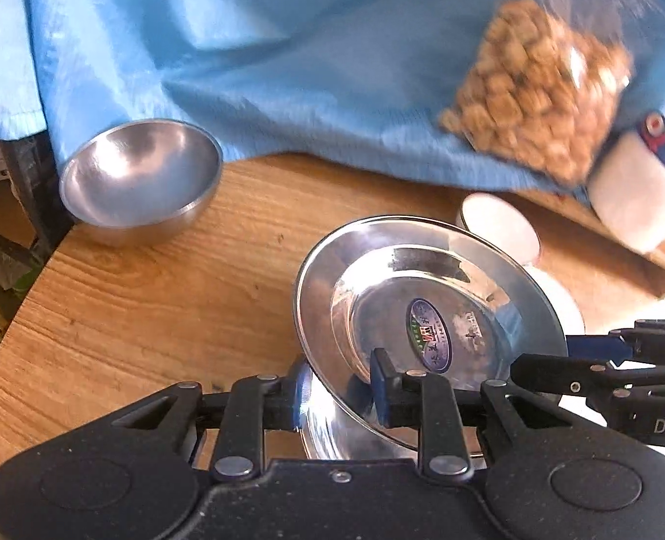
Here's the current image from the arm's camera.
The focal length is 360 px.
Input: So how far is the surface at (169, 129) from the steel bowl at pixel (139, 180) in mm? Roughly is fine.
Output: 50 millimetres
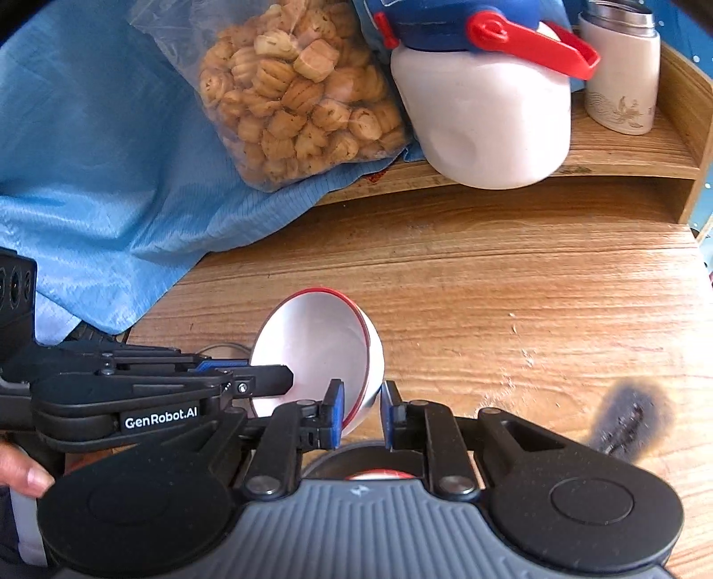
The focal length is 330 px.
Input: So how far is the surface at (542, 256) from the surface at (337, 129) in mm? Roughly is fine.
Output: 187 millimetres
